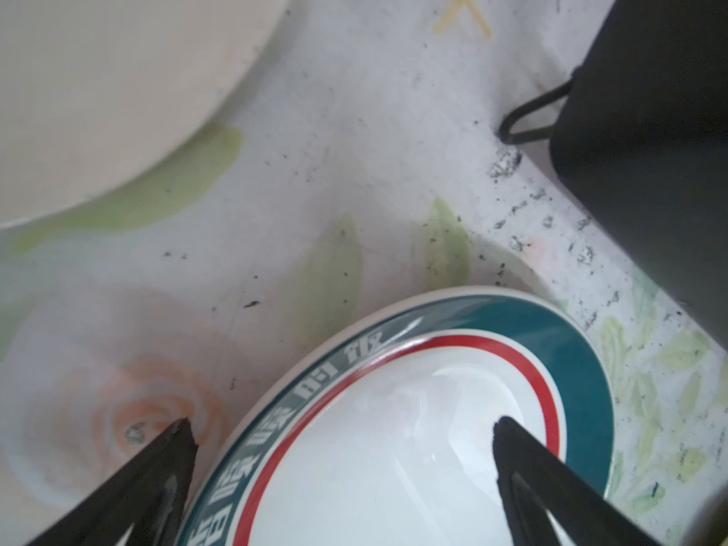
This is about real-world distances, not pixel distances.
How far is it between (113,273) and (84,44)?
0.06m

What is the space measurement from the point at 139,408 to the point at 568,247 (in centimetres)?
18.9

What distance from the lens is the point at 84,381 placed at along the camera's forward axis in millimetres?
88

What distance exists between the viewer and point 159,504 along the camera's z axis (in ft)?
0.26

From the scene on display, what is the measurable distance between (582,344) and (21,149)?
7.63 inches

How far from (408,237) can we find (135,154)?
0.09 metres

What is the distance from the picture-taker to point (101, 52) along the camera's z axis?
0.233 feet

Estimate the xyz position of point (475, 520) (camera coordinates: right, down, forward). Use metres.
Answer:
(0.055, 0.115, 0.159)

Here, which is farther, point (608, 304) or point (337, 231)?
point (608, 304)

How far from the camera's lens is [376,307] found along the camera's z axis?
4.79 inches

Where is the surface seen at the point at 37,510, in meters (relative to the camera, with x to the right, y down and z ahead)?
(-0.101, 0.069, 0.091)

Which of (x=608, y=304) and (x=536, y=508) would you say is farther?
(x=608, y=304)

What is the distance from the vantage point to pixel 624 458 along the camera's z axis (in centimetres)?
21.7

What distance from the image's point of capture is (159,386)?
9.7 cm

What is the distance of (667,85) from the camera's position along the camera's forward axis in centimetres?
8.1

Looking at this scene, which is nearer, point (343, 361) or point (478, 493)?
point (343, 361)

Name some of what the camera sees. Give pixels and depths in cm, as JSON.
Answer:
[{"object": "table", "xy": [346, 165], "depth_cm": 10.5}, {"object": "teal-rimmed plate", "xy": [392, 454], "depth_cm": 13.2}]

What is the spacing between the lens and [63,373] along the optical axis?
0.09 metres
